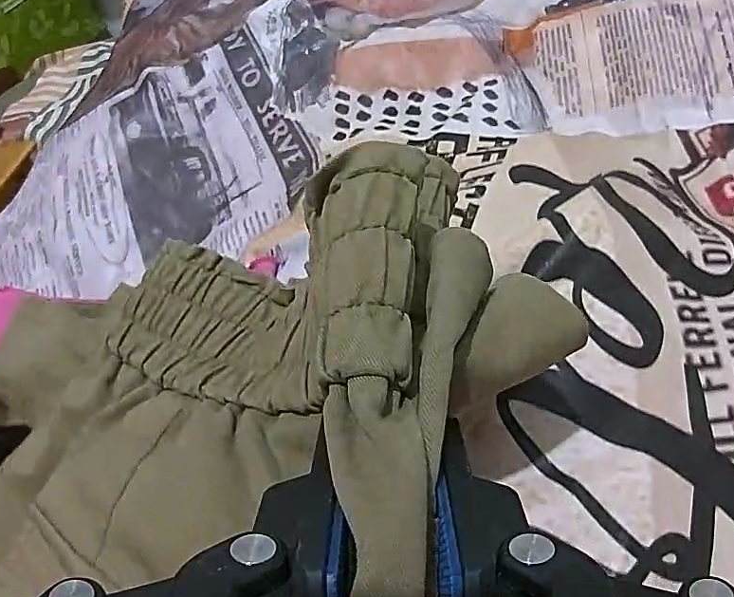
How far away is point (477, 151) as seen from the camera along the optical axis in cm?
31.7

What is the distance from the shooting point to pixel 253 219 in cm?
36.5

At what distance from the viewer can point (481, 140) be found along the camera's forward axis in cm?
33.5

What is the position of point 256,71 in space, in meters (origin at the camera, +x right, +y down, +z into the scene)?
(-0.085, -0.173, 0.421)

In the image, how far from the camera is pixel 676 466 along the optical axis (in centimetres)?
14.6

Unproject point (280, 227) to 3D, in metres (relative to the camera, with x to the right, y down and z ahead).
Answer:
(-0.048, -0.040, 0.323)

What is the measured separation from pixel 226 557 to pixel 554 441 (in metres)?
0.111

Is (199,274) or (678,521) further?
(199,274)

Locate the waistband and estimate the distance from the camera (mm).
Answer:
[381, 235], 135 mm

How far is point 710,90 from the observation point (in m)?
0.278

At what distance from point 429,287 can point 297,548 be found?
74 millimetres

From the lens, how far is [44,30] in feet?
3.917

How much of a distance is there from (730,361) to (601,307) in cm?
4.8

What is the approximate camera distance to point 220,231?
1.230ft

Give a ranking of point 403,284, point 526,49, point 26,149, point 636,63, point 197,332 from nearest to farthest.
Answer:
point 403,284 < point 197,332 < point 636,63 < point 526,49 < point 26,149

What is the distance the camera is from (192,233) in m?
0.386

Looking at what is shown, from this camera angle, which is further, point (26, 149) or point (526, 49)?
point (26, 149)

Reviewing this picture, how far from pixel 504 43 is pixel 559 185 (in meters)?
0.159
